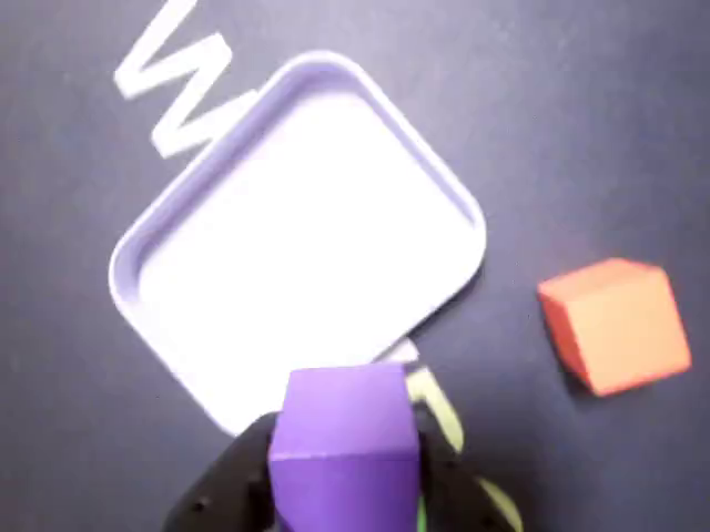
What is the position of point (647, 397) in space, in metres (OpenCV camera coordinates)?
(0.098, 0.042, 0.127)

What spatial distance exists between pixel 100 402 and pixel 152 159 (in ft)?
0.323

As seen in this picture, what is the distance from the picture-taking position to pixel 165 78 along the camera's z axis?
13.5 centimetres

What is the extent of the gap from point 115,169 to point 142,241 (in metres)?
0.029

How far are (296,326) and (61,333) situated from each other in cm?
9.7

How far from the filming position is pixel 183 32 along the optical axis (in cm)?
13.3

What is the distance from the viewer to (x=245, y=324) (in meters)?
0.139

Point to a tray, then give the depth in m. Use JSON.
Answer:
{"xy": [166, 238], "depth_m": 0.142}

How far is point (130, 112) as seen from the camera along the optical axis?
0.461 ft

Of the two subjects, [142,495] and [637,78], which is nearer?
[637,78]

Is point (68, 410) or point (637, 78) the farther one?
point (68, 410)

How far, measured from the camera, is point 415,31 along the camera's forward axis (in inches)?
4.72

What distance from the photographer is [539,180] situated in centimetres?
12.0

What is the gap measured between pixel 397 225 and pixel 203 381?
91mm

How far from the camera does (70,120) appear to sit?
144 mm

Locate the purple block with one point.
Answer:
[345,426]

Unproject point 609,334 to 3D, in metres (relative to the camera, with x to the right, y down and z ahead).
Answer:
(0.068, 0.017, 0.103)

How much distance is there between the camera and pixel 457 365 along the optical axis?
13.3 centimetres
